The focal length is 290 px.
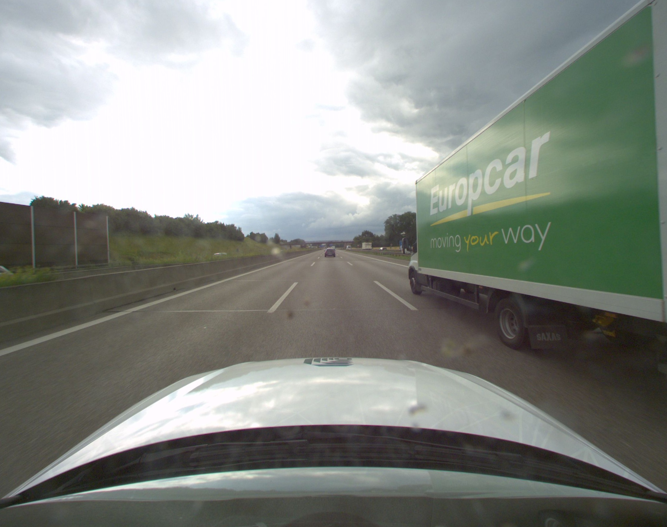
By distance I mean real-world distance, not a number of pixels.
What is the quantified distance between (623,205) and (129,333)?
706 cm

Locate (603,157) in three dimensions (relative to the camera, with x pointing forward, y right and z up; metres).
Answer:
(2.69, 2.43, 0.95)

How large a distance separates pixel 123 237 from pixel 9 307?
2443 inches

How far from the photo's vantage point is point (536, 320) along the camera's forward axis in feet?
13.0

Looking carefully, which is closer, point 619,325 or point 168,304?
point 619,325

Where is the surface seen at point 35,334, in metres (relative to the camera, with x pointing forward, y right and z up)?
(5.40, -5.57, -1.31)

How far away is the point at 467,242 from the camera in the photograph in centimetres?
527

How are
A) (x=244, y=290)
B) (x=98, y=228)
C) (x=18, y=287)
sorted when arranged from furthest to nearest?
(x=98, y=228)
(x=244, y=290)
(x=18, y=287)

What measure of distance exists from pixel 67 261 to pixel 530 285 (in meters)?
45.8

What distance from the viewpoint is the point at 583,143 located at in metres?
2.88

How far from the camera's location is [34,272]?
6020 mm

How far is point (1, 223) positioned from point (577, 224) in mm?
42264

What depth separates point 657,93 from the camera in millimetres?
2234

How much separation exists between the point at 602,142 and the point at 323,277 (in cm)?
1257

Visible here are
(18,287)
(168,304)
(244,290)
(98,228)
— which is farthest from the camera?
(98,228)

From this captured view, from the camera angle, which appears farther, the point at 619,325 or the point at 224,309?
the point at 224,309

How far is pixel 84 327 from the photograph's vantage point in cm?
589

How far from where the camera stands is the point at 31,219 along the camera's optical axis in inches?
1177

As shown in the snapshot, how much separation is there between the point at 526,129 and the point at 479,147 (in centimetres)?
118

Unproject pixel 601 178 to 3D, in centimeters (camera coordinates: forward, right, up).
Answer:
(272, 243, 77)

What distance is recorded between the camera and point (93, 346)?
469 centimetres

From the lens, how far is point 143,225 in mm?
63960

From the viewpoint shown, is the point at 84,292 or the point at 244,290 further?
the point at 244,290
